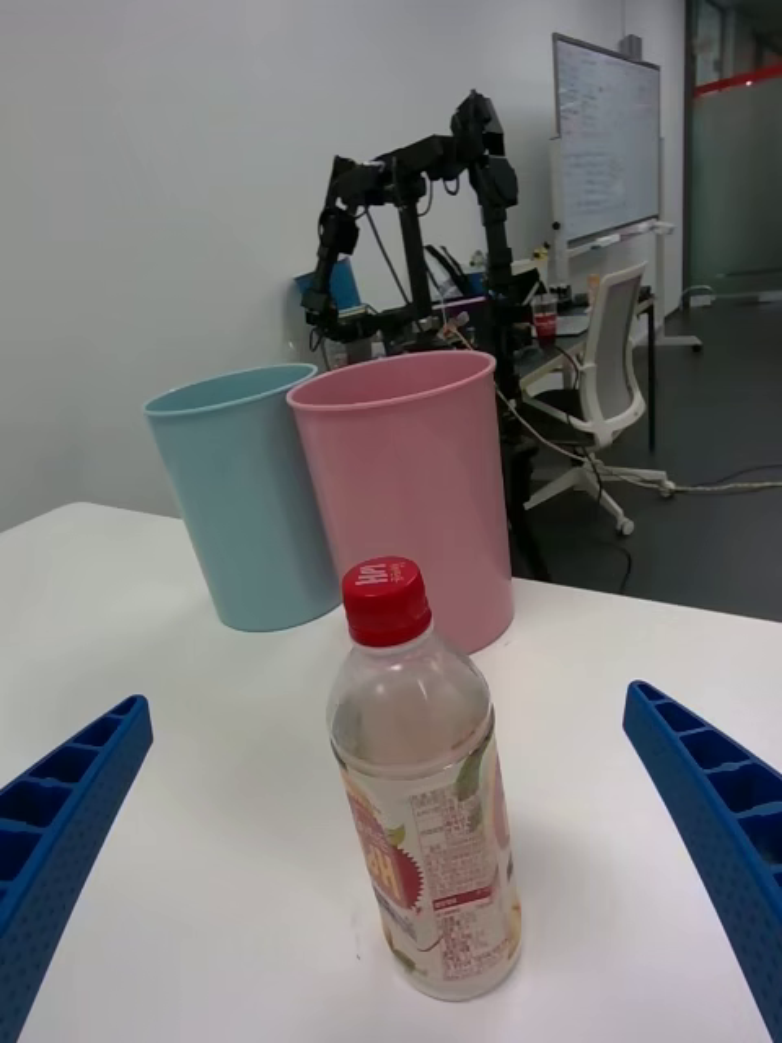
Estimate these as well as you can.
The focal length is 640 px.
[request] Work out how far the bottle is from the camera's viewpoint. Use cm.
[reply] 23.9
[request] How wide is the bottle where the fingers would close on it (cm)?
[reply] 6.4
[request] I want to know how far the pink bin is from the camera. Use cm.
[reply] 45.4
